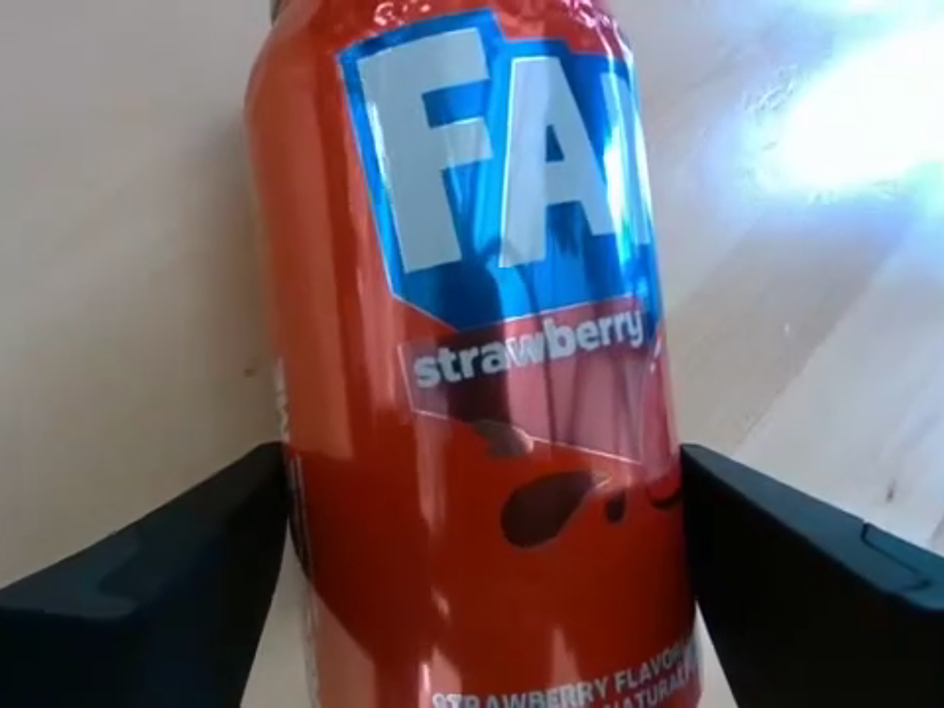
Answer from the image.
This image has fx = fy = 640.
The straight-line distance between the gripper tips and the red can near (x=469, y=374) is 4cm.
